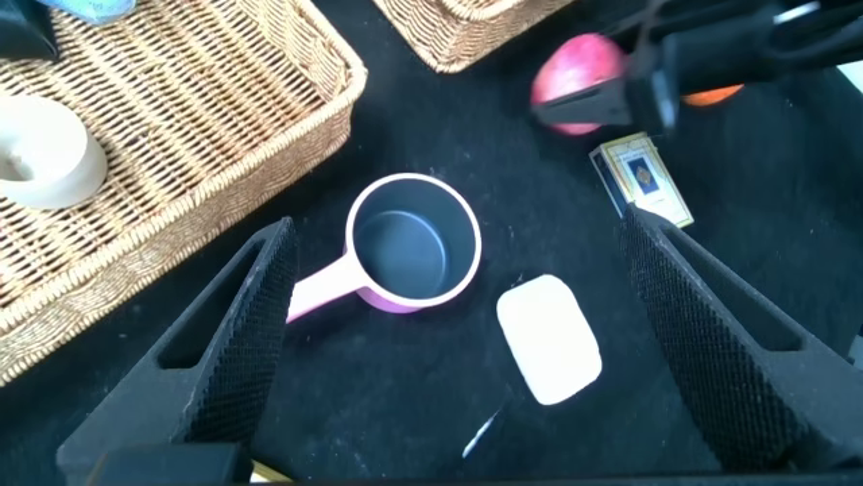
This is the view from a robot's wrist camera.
I need the width of the white rounded bar. Answer in millimetres. 60 millimeters
Not the pixel distance, the real one: how far is the pink saucepan seen at (405, 246) from the white rounded bar seen at (550, 338) (millimetres)? 125 millimeters
what depth is the pink saucepan at
Answer in millimetres. 320 millimeters
From the image, estimate how long the white rounded bar really is. Answer in millimetres. 85 millimeters
